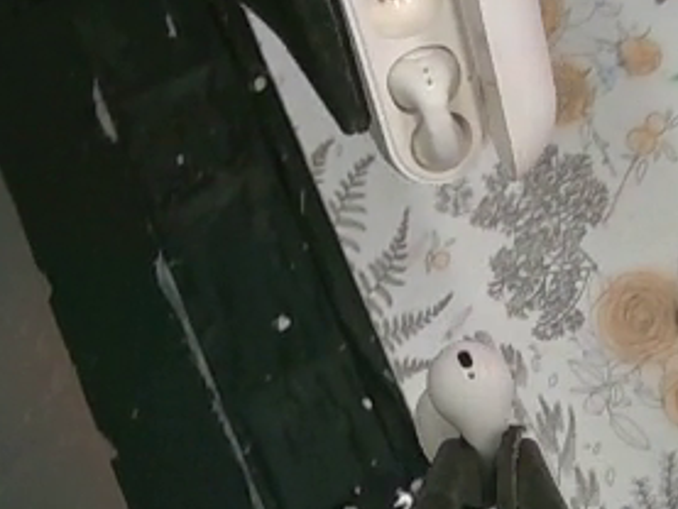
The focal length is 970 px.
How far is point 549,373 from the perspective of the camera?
0.403 m

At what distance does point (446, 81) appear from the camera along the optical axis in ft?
0.669

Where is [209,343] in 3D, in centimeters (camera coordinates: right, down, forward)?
(-5.6, 4.0, 44.2)

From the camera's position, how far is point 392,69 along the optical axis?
0.205 m

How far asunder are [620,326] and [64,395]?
250 millimetres

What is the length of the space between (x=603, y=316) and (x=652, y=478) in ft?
0.236

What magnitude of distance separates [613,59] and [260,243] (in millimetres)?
177

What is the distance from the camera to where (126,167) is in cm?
46.5

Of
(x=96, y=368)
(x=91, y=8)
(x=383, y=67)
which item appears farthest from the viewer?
(x=91, y=8)

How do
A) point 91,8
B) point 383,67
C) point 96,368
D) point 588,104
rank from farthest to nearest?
1. point 91,8
2. point 96,368
3. point 588,104
4. point 383,67

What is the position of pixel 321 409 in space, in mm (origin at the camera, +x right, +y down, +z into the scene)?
(-7, 69, 427)

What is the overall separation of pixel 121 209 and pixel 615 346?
0.231m

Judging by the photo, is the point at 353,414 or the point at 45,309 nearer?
the point at 353,414

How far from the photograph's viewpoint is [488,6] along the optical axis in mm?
187

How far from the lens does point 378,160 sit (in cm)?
43.6

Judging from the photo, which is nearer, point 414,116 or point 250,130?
point 414,116

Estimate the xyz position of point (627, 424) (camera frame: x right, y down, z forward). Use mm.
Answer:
(122, 72, 392)

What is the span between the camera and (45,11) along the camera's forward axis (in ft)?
1.601

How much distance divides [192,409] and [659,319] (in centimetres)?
20.9

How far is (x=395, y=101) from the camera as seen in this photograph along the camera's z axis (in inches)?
8.21

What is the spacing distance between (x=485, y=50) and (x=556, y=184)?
0.234m

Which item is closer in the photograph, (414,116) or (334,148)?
(414,116)

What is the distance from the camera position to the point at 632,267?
40.3 cm
